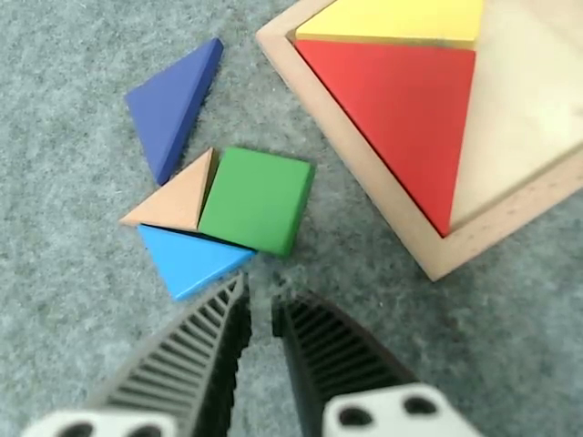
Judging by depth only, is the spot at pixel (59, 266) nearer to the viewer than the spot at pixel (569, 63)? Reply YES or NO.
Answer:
NO
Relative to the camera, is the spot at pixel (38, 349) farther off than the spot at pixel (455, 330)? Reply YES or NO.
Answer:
YES
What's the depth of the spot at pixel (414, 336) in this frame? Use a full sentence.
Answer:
The z-distance from the camera to the spot at pixel (414, 336) is 0.140 m.
